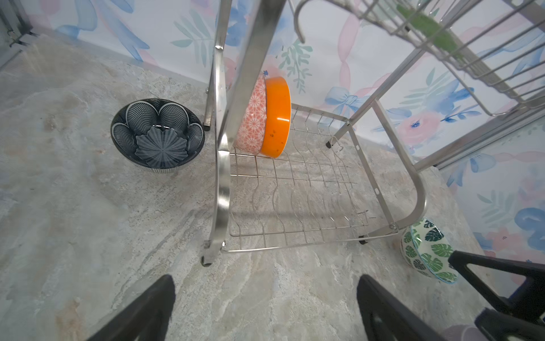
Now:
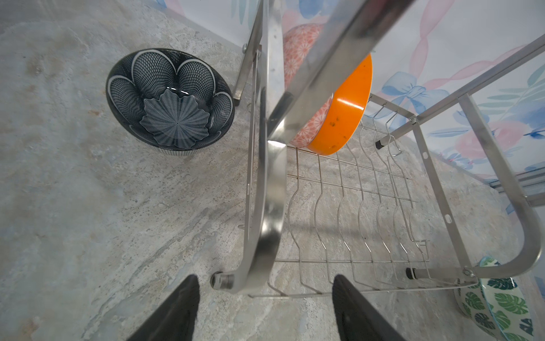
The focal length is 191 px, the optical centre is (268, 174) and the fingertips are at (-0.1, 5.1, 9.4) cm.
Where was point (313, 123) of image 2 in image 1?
[258, 136]
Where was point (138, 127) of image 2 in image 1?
[134, 157]
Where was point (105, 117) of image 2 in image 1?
[107, 153]
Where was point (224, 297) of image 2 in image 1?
[212, 271]
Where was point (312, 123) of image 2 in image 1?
[257, 137]
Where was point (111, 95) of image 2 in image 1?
[114, 137]
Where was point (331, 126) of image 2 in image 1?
[271, 136]
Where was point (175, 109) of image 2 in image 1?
[160, 140]
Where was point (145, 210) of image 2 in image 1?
[145, 217]
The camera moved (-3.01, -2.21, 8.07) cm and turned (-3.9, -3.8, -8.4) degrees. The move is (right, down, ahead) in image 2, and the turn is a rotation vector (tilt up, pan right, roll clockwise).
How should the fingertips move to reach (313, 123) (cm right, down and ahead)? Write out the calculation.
In image 1: (258, 136)
Lens distortion: small
Corrected for the turn = (258, 136) rotated by (3.9, 3.8, 8.4) degrees = (277, 122)
Parallax in x = 277 - 313 = -36 px
Pixels from centre = 277 - 268 = 9 px
Depth = (focal length * move right - pixels from centre * move ahead) / parallax = (191 * (-3.01) - 9 * 8.07) / (-36) = (-574.91 - 72.63) / (-36) = -647.54 / (-36) = 18.0 cm
Right of the camera ~ 4.3 cm
Down from the camera ~ -4.5 cm
Offset = (right, down, depth) - fingertips = (4.3, -4.5, 18.0) - (-0.1, 5.1, 9.4) = (4.4, -9.6, 8.6) cm
Between the fingers? no
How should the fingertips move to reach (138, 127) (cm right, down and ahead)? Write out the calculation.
In image 1: (134, 157)
Lens distortion: small
Corrected for the turn = (134, 157) rotated by (3.9, 3.8, 8.4) degrees = (155, 127)
Parallax in x = 155 - 138 = 17 px
Pixels from centre = 155 - 268 = -113 px
Depth = (focal length * move right - pixels from centre * move ahead) / parallax = (191 * (-3.01) - (-113) * 8.07) / 17 = (-574.91 - (-911.91)) / 17 = 337 / 17 = 19.8 cm
Right of the camera ~ -13.5 cm
Down from the camera ~ -4.6 cm
Offset = (right, down, depth) - fingertips = (-13.5, -4.6, 19.8) - (-0.1, 5.1, 9.4) = (-13.4, -9.7, 10.4) cm
Between the fingers? no
